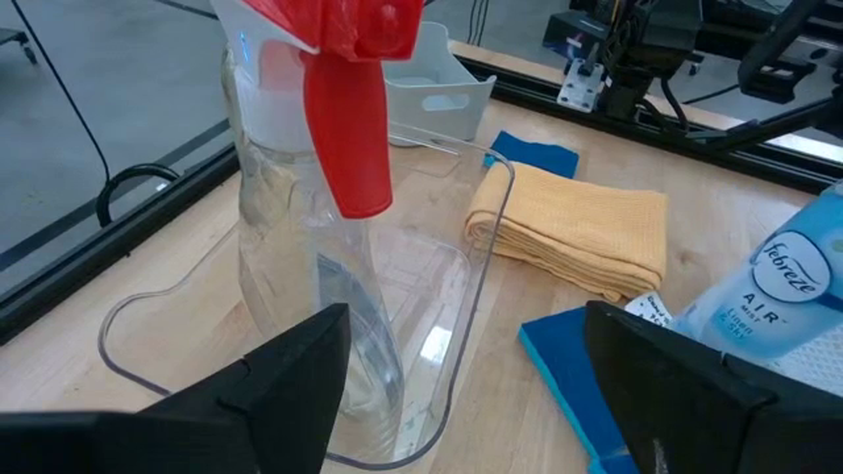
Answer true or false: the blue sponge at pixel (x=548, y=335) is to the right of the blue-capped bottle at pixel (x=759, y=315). False.
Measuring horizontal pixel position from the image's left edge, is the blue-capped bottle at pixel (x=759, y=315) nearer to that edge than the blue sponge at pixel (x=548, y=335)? No.
